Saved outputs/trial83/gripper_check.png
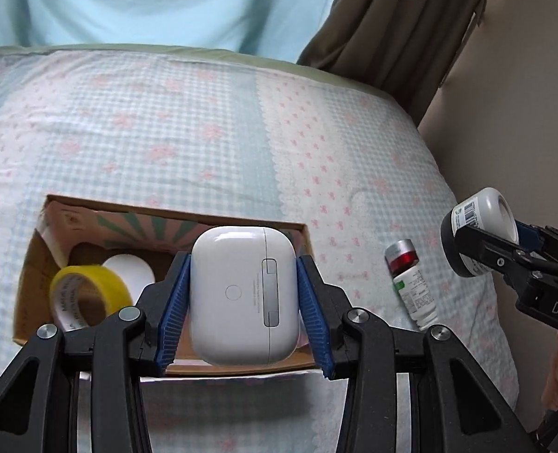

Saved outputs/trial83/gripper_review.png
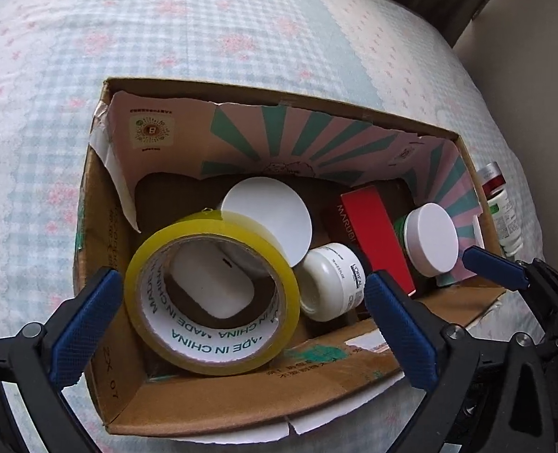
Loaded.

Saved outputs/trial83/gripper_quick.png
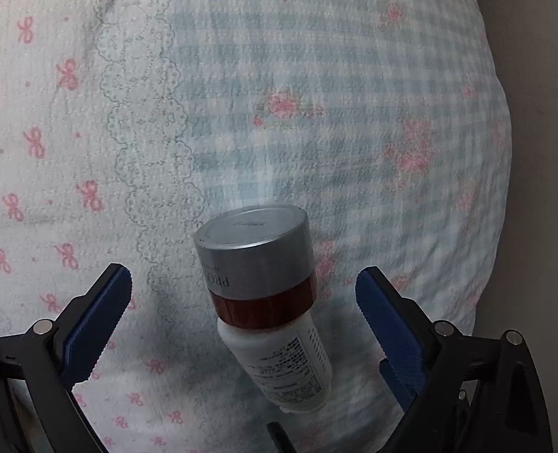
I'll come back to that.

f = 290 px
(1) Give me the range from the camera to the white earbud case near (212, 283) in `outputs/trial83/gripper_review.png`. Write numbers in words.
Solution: Eighteen centimetres.
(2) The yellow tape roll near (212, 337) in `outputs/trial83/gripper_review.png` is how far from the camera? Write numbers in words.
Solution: Eighteen centimetres.
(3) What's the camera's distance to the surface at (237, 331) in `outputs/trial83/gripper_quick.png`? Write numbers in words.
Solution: Thirteen centimetres.
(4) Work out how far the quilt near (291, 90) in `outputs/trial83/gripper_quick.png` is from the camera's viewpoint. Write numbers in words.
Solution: Fourteen centimetres.
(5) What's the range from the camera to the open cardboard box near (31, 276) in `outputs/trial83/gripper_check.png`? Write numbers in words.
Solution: Twenty-one centimetres.
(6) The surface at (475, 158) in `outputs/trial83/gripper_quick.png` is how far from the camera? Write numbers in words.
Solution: Twenty-one centimetres.
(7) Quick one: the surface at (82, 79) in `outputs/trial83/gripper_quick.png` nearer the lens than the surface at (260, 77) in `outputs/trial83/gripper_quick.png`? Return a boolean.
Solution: True
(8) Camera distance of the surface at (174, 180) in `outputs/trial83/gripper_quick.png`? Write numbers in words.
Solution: Thirteen centimetres.
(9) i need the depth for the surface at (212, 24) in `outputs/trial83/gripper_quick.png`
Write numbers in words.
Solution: Eleven centimetres.
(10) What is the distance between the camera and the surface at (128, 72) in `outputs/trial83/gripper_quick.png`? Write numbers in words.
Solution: Ten centimetres.
